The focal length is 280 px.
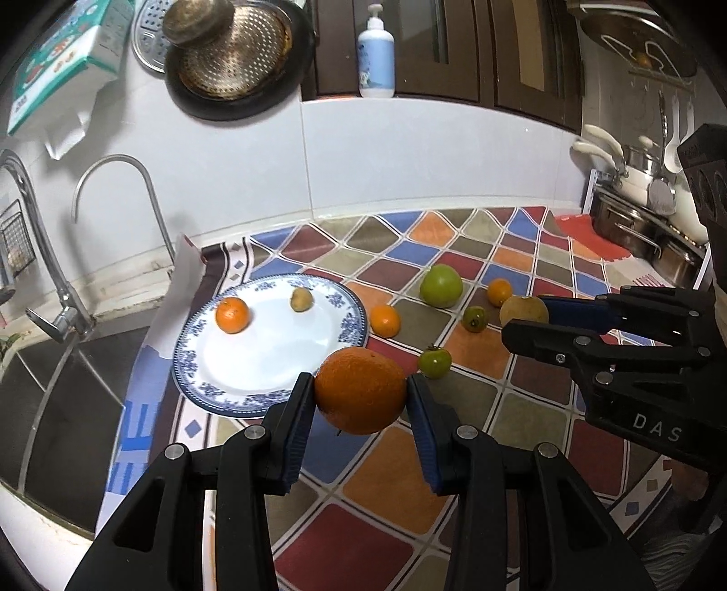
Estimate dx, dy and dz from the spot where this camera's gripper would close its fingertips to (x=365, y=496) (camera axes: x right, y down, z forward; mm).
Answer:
(4, 96, 32)

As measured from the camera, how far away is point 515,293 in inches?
13.34

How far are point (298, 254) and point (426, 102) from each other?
1.139 ft

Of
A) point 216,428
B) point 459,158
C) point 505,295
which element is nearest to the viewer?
point 216,428

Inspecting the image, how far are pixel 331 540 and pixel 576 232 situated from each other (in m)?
0.73

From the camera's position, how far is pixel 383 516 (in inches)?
5.89

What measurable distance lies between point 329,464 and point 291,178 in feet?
1.34

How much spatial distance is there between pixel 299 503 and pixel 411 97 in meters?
0.61

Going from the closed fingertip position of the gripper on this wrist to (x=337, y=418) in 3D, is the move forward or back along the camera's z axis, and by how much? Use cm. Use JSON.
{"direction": "back", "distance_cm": 2.6}

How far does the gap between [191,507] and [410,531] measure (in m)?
0.15

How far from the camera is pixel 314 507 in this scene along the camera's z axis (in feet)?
0.51

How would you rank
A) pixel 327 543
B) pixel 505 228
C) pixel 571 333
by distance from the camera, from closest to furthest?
pixel 571 333, pixel 327 543, pixel 505 228

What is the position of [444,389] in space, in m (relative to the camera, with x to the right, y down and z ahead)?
(0.074, 0.072, 0.232)

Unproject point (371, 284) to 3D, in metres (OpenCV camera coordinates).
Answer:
(0.015, -0.032, 0.367)

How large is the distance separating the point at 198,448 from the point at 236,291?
0.22 meters

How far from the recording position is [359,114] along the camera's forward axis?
0.37 meters

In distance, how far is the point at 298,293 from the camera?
1.040ft

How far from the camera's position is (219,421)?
0.21 meters

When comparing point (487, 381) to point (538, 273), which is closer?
point (487, 381)

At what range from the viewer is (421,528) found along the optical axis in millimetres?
140

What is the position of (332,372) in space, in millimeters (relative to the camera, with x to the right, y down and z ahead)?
(-11, 25, 109)

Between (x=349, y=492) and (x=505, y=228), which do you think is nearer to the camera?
(x=349, y=492)

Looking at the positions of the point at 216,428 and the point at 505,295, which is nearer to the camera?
the point at 216,428

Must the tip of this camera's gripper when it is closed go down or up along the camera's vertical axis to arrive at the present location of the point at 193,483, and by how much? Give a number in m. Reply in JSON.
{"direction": "down", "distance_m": 0.017}

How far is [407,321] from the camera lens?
307 millimetres

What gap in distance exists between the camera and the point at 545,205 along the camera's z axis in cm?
53.8

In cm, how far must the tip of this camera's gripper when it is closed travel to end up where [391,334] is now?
15.4
